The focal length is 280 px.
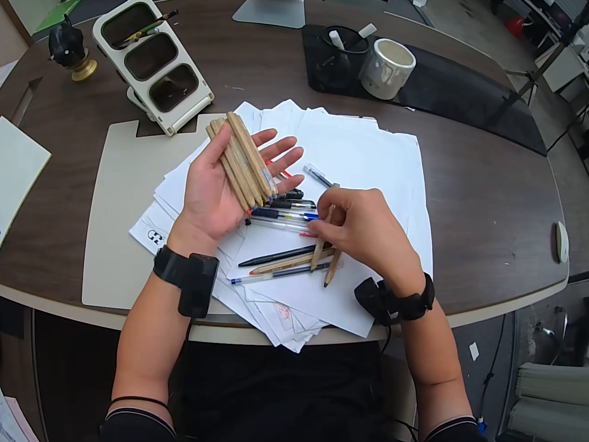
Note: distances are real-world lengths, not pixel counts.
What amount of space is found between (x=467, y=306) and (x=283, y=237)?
364 millimetres

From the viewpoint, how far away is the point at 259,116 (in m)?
0.422

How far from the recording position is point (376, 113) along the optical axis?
47.1cm

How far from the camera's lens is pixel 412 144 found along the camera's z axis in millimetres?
446

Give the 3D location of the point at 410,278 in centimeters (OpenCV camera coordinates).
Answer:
(12.8, 6.0, 28.0)

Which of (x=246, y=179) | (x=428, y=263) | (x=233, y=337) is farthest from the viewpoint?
(x=428, y=263)

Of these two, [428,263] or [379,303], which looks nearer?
[379,303]

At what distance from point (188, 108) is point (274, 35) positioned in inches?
11.70

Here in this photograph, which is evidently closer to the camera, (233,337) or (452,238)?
(233,337)

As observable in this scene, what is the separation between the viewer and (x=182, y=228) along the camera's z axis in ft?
0.951

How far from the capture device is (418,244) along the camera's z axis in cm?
40.6

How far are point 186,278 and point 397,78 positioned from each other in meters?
0.469

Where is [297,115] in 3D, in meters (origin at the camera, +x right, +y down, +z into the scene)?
(0.009, -0.171, 0.429)

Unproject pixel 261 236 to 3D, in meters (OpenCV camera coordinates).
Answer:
(-0.044, 0.020, 0.374)

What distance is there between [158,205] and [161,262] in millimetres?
114

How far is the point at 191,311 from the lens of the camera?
0.271 meters

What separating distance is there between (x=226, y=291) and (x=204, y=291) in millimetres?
79

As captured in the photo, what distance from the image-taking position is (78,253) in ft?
1.067

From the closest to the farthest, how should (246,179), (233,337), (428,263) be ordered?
(246,179) < (233,337) < (428,263)

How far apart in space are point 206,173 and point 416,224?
0.320 m

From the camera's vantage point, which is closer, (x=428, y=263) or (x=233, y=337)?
(x=233, y=337)

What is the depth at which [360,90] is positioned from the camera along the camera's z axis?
488 mm

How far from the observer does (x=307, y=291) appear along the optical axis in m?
0.359
